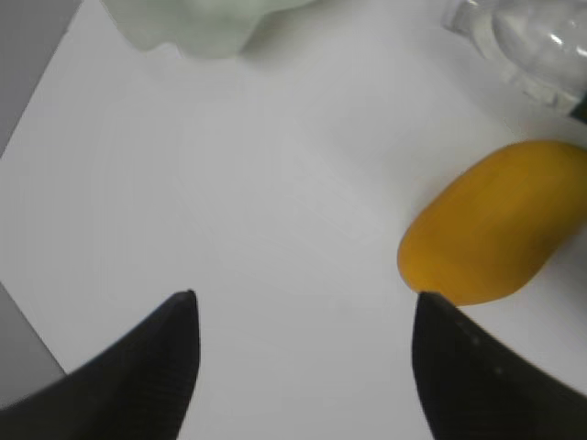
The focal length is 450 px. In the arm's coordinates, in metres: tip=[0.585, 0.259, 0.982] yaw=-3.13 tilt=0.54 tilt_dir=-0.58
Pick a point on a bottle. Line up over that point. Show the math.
Bottle: at (533, 38)
Going straight down, the gripper lands at: (422, 242)
Gap right in the picture ≈ 0.051 m
Gap up in the picture ≈ 0.116 m
Picture right, in the arm's axes = (cos(yaw), sin(yaw)) = (cos(-3.13), sin(-3.13)) = (-1.000, -0.012)
Picture up, in the arm's axes = (-sin(yaw), cos(yaw)) = (0.012, -1.000)
Move = gap right * picture right + gap up * picture up = 0.051 * (-1.000, -0.012) + 0.116 * (0.012, -1.000) = (-0.050, -0.117) m
Target = tip + move = (0.585, 0.259) + (-0.050, -0.117) = (0.535, 0.142) m
Distance to move = sqrt((-0.050)^2 + (-0.117)^2) = 0.127 m
Lined up to begin with (within 0.02 m)? 0.127 >= 0.02, so no
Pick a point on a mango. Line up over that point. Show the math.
Mango: at (480, 242)
Going straight down, the gripper lands at: (422, 242)
Gap right in the picture ≈ 0.031 m
Gap up in the picture ≈ 0.003 m
Picture right, in the arm's axes = (cos(yaw), sin(yaw)) = (cos(-3.13), sin(-3.13)) = (-1.000, -0.012)
Picture up, in the arm's axes = (-sin(yaw), cos(yaw)) = (0.012, -1.000)
Move = gap right * picture right + gap up * picture up = 0.031 * (-1.000, -0.012) + 0.003 * (0.012, -1.000) = (-0.031, -0.003) m
Target = tip + move = (0.585, 0.259) + (-0.031, -0.003) = (0.554, 0.256) m
Distance to move = sqrt((-0.031)^2 + (-0.003)^2) = 0.031 m
Lined up to begin with (within 0.02 m)? 0.031 >= 0.02, so no
